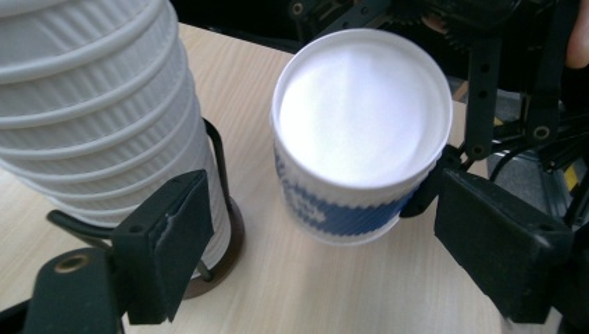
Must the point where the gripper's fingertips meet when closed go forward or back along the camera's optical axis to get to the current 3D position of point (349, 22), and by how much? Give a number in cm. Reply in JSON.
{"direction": "forward", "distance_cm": 3.2}

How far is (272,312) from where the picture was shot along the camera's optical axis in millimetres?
250

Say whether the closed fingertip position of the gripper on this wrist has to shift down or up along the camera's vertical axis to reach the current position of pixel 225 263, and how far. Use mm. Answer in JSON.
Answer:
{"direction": "down", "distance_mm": 75}

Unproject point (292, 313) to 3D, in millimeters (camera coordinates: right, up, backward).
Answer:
(-2, -122, -250)

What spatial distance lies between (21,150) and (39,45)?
3.9 cm

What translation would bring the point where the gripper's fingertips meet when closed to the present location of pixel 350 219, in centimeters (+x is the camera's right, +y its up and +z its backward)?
(1.4, -1.4, -1.2)

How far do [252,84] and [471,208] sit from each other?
0.349 metres

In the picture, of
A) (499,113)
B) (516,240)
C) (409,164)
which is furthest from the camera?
(499,113)

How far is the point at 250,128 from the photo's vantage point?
352mm

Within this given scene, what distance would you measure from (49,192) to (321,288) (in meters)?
0.213

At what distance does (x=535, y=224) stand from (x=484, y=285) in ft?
0.072

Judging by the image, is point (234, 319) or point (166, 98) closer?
point (166, 98)

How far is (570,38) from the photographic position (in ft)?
0.361

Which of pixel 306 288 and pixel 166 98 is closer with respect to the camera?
pixel 166 98

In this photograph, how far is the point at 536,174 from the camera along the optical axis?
117.2 centimetres

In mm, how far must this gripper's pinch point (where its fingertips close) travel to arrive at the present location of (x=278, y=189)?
201

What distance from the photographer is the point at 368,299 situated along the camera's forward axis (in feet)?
0.863

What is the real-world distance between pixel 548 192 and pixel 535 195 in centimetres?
6.0

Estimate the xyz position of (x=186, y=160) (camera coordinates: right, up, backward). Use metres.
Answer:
(-0.046, 0.003, -0.128)

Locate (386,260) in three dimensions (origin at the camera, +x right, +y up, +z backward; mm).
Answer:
(87, -89, -284)

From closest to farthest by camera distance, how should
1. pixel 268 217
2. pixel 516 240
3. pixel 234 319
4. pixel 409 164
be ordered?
1. pixel 516 240
2. pixel 409 164
3. pixel 234 319
4. pixel 268 217

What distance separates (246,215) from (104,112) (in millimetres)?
213

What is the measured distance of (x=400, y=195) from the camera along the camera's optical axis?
11.5 cm

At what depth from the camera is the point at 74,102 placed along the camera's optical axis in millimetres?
83

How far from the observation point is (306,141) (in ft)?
0.362

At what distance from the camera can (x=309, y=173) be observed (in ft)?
0.348

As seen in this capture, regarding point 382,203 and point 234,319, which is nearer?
point 382,203
